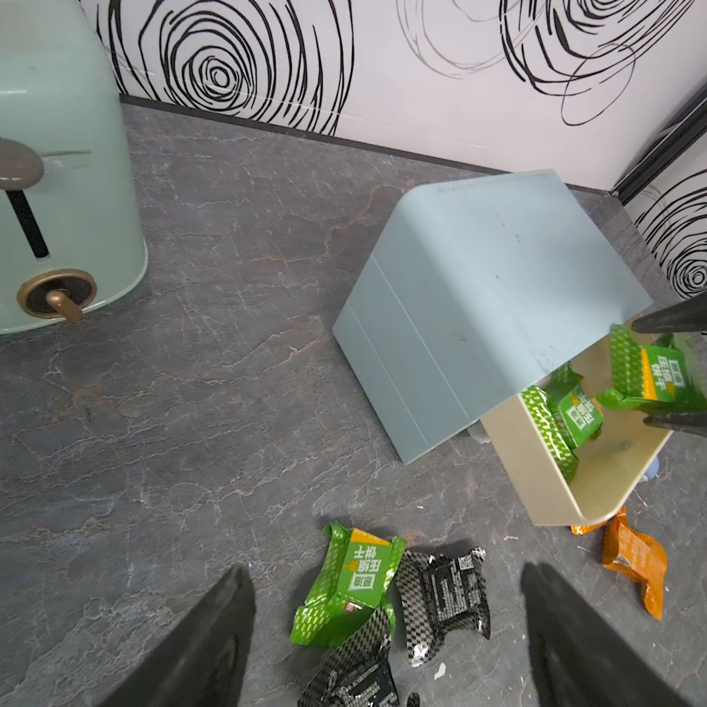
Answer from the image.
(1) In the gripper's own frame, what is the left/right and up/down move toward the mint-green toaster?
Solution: The move is 18.3 centimeters left and 5.9 centimeters up.
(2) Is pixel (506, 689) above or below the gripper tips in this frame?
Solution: In the frame, pixel (506, 689) is below the gripper tips.
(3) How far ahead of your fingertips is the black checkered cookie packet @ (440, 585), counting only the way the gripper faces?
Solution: 12.6 centimeters more.
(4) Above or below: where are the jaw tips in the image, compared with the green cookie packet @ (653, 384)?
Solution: The jaw tips appear below the green cookie packet @ (653, 384) in the image.
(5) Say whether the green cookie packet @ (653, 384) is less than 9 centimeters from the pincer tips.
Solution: no
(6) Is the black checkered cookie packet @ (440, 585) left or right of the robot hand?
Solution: From what I can see, right.
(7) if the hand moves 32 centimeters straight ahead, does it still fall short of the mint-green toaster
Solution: no
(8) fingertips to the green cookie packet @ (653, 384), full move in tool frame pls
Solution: The hand-frame displacement from the fingertips to the green cookie packet @ (653, 384) is 16.0 centimeters right, 3.4 centimeters down and 14.4 centimeters forward.
